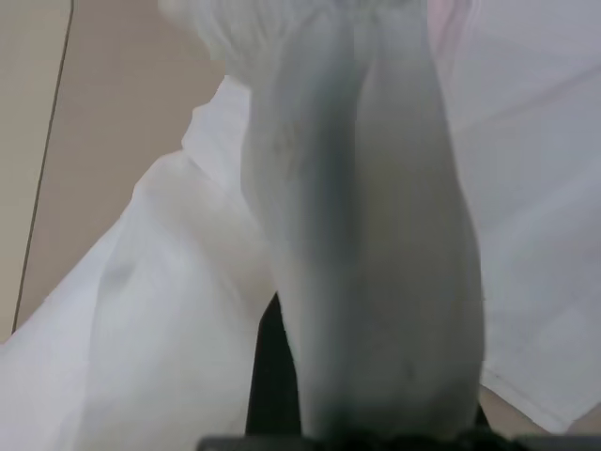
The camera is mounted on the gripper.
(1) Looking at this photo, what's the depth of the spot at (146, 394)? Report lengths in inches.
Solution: 6.0 inches.
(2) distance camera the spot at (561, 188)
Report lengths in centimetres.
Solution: 15.9 centimetres.
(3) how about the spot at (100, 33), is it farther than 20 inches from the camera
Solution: No.
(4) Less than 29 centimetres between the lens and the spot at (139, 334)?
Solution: Yes.
